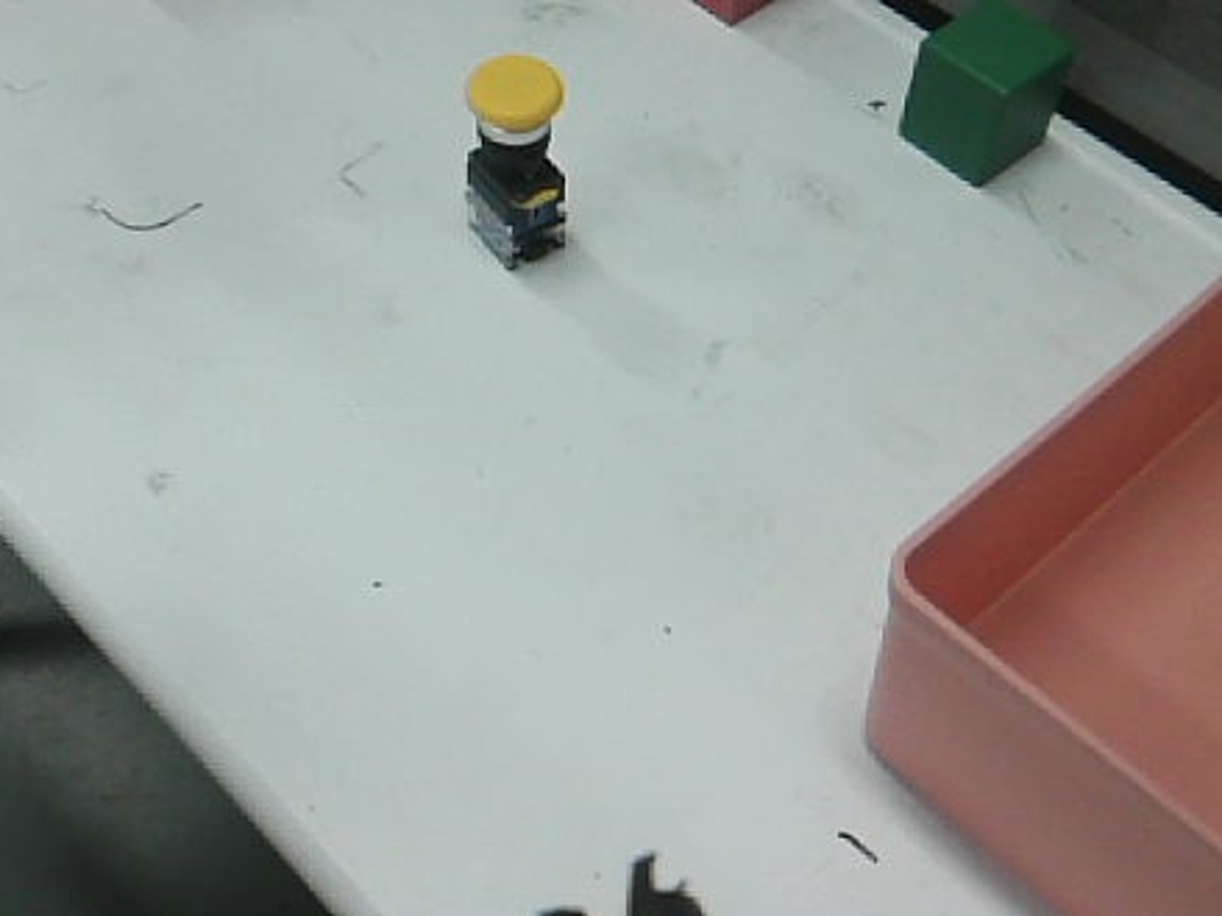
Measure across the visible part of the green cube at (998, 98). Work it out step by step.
Actual size ≈ 6.6 cm
Edges: (919, 54), (1046, 125)
Apparent size = √((1046 - 919)² + (125 - 54)²) = 145 px
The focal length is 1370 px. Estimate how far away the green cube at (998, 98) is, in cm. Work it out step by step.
Distance from the camera = focal length × actual size / apparent size = 1370 × 6.6 / 145 = 62.4 cm
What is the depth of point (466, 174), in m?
0.61
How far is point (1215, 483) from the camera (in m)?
0.53
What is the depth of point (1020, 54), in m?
0.58
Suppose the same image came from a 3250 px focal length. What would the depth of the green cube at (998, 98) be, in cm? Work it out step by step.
Distance from the camera = focal length × actual size / apparent size = 3250 × 6.6 / 145 = 147.9 cm
